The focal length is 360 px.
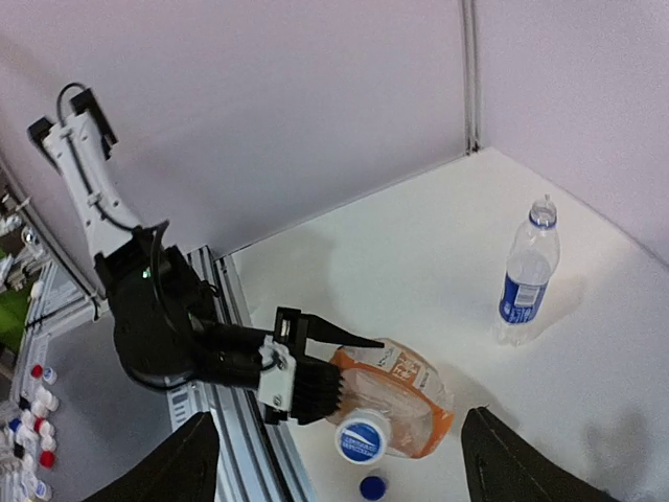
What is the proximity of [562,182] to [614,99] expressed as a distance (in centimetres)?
24.2

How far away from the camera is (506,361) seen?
442 mm

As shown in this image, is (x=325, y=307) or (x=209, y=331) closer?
(x=209, y=331)

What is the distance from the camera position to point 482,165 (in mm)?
791

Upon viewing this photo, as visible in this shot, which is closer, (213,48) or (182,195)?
(213,48)

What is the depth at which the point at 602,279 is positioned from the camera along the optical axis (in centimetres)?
49.2

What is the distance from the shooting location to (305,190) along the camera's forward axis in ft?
2.590

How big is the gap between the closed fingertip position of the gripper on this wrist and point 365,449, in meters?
0.098

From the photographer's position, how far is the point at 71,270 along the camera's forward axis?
0.630 meters

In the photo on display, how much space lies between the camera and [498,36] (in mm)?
632

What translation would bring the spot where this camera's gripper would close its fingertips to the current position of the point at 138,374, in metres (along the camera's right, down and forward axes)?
(-0.134, 0.032, 0.112)

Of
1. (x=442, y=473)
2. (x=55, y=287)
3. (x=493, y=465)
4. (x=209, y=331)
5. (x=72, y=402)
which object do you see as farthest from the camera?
(x=55, y=287)

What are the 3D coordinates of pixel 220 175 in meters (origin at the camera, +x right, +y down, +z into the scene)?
(-0.233, -0.149, 0.680)

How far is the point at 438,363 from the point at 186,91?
1.992 feet

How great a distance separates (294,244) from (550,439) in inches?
22.21

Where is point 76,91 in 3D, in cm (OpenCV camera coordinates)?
(-44.5, -27.1, 45.8)

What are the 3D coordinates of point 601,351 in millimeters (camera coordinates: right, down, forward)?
(387, 149, 406)

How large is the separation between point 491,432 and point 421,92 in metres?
0.812

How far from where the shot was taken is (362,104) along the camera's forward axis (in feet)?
2.357

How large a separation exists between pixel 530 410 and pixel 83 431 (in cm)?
70.8

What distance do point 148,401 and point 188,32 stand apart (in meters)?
0.619

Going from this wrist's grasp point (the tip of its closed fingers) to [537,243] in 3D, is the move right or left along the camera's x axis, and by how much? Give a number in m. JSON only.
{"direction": "right", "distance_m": 0.208}

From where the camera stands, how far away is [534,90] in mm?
622

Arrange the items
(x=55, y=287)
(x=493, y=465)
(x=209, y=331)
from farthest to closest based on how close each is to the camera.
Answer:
(x=55, y=287)
(x=209, y=331)
(x=493, y=465)

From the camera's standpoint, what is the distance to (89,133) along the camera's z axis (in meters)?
0.309

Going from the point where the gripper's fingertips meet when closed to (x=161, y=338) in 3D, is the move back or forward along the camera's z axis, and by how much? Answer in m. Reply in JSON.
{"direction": "forward", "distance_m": 0.120}

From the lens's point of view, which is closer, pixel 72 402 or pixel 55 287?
pixel 72 402
